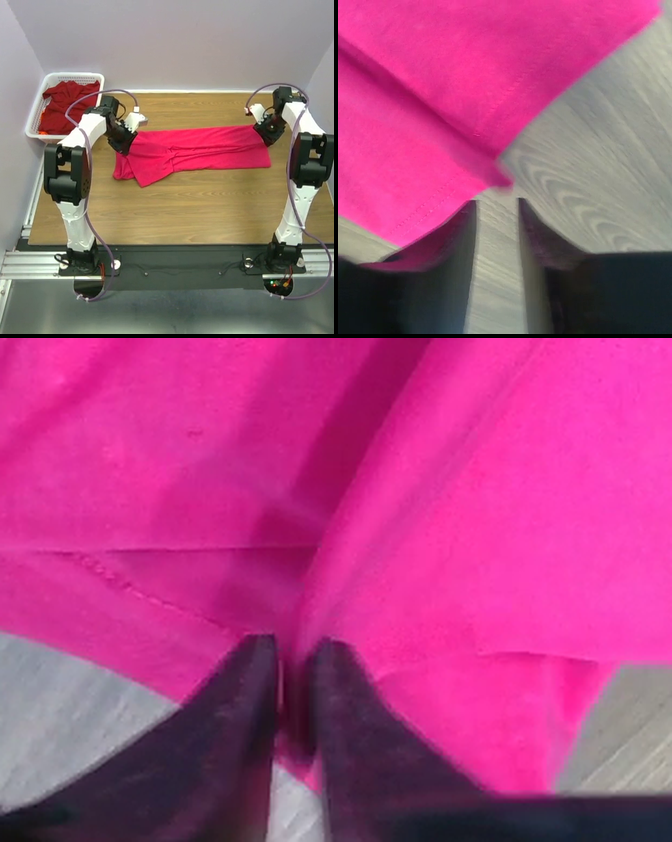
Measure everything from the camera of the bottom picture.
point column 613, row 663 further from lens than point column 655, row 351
yes

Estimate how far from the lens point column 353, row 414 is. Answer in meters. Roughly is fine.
It's 0.17 meters away.

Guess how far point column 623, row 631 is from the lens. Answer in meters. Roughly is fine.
The depth is 0.19 meters.

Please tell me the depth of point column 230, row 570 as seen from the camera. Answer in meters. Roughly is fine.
Approximately 0.19 meters.

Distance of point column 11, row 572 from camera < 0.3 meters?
yes

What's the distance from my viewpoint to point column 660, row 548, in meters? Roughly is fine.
0.18 meters, roughly.

